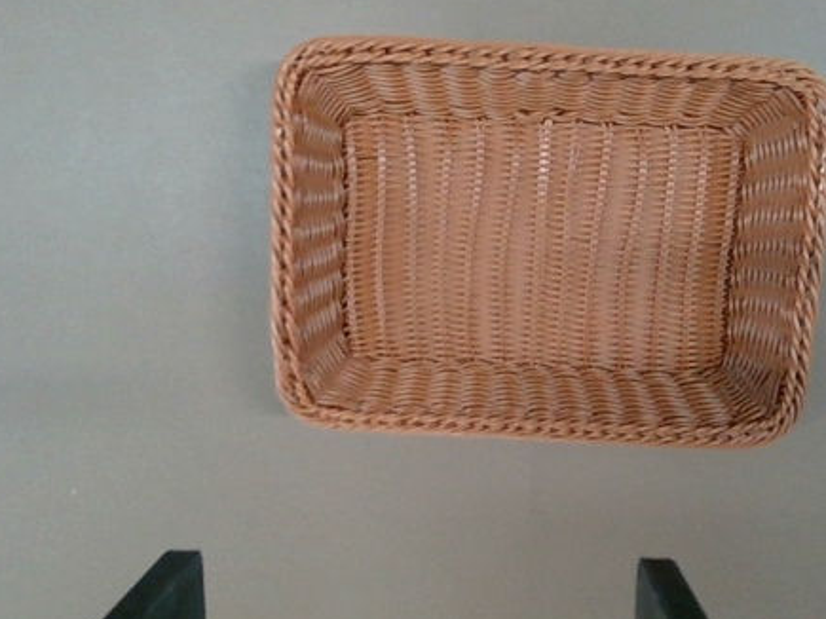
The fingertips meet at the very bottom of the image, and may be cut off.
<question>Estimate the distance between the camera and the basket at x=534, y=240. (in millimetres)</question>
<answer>519</answer>
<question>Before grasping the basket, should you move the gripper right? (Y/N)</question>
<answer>Y</answer>
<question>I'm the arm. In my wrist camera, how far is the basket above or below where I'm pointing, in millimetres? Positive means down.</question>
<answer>-87</answer>
